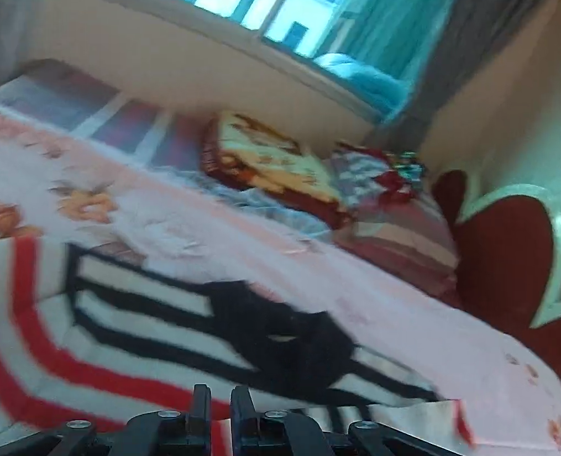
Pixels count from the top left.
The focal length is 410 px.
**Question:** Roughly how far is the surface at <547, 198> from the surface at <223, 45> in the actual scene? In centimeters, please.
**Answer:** Estimated: 146 centimeters.

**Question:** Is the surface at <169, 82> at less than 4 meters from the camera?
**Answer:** Yes

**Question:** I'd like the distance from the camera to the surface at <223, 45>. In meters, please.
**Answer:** I'd estimate 1.69 meters.

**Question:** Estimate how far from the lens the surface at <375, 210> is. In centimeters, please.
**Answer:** It's roughly 140 centimeters from the lens.

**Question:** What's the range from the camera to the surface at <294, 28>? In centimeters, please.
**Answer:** About 205 centimeters.

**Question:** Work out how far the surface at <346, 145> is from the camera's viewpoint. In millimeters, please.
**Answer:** It's about 1793 millimeters away.

